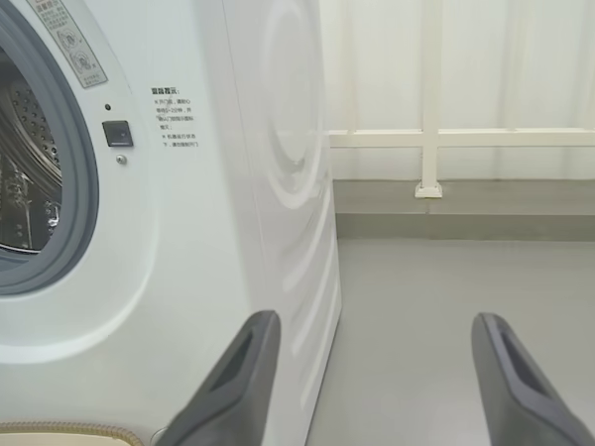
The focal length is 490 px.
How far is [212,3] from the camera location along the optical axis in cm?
39.6

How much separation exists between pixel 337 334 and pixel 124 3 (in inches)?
26.44

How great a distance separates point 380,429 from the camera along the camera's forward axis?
684 mm

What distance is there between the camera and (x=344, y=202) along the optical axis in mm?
1315

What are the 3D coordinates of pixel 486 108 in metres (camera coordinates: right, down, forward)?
(0.498, -0.304, 1.282)

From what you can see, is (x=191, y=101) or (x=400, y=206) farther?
(x=400, y=206)

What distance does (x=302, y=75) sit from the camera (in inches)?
25.52

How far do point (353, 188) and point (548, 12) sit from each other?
0.65m

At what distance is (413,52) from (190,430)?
1.33 metres

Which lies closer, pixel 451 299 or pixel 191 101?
pixel 191 101

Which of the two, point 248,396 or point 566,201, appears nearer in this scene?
point 248,396

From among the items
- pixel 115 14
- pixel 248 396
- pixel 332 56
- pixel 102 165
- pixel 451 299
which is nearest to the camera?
pixel 248 396

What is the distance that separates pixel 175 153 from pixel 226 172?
4.3 centimetres

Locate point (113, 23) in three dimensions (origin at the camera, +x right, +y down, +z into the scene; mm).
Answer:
(-132, -144, 394)

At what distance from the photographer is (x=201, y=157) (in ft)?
1.38

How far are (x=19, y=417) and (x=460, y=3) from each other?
122.6cm

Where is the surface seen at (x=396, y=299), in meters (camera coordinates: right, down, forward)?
(0.205, 0.160, 0.995)

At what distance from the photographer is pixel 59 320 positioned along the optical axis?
0.56m

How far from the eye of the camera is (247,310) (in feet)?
1.55

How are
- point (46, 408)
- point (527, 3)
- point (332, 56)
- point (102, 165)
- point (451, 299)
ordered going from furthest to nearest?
point (332, 56), point (527, 3), point (451, 299), point (46, 408), point (102, 165)

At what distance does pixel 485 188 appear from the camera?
1.33 metres

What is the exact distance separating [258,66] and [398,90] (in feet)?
2.98

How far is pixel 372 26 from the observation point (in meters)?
1.28
